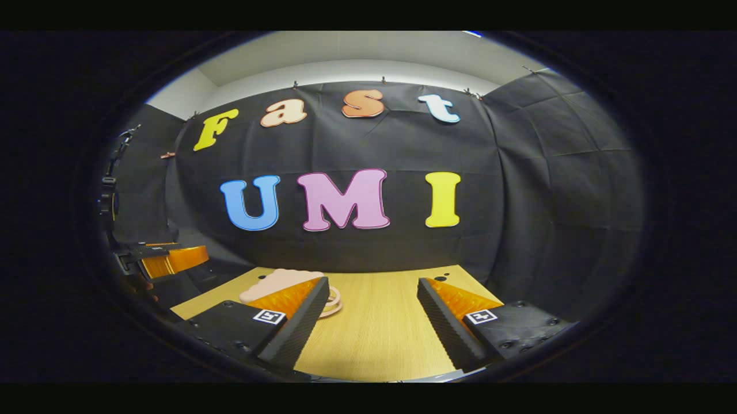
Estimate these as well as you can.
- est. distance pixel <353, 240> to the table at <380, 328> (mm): 431
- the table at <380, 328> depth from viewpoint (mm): 412
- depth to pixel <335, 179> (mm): 670
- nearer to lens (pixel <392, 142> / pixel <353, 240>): pixel <392, 142>
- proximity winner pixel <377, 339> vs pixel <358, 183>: pixel <377, 339>
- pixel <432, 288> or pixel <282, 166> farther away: pixel <282, 166>
